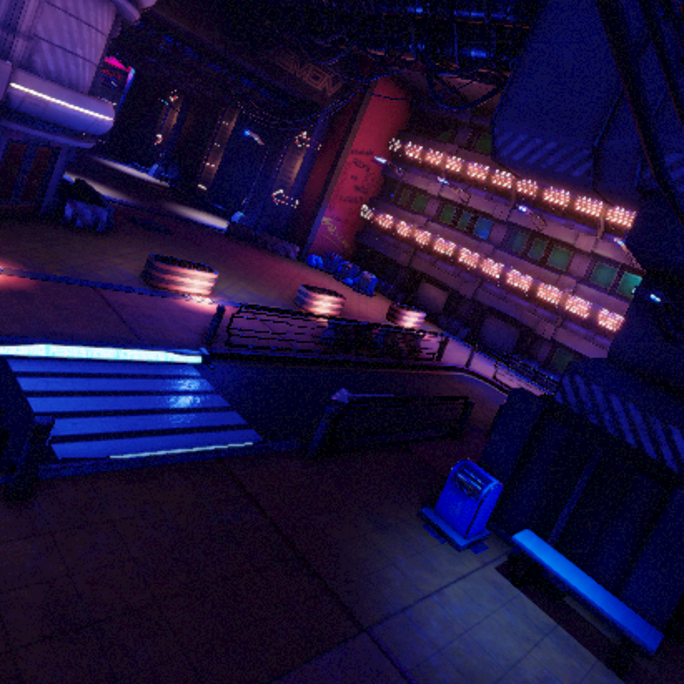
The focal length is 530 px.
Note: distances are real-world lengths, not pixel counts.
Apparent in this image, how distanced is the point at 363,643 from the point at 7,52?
16835mm

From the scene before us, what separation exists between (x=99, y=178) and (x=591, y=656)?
33675 millimetres

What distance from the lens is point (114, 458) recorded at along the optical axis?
882 centimetres

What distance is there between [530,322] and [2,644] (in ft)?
80.8

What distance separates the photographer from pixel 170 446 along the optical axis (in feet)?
32.9

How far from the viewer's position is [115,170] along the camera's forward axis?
3896 cm

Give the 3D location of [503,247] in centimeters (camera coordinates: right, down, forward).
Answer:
(899, -532, 2823)

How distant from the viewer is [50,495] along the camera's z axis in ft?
25.2

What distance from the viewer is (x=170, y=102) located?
1750 inches

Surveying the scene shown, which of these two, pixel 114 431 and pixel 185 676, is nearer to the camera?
pixel 185 676

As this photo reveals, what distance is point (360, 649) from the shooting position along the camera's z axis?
713cm

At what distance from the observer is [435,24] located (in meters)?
16.5

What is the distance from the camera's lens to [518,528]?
10.8m

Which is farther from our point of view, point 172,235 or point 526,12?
point 172,235

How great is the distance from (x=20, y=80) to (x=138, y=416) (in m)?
10.7

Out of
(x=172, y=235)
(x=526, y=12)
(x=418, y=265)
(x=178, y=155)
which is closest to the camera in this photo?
(x=526, y=12)

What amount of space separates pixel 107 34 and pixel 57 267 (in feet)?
27.3

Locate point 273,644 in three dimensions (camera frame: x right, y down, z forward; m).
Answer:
(-0.72, 3.39, 6.77)

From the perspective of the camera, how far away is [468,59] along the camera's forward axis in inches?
632

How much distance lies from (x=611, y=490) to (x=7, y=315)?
1238cm

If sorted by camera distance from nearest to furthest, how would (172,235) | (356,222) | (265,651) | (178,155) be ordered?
(265,651), (172,235), (356,222), (178,155)

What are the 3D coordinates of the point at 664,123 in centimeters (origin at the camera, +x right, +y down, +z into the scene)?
(581, -391, 857)

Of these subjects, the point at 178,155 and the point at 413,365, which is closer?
the point at 413,365
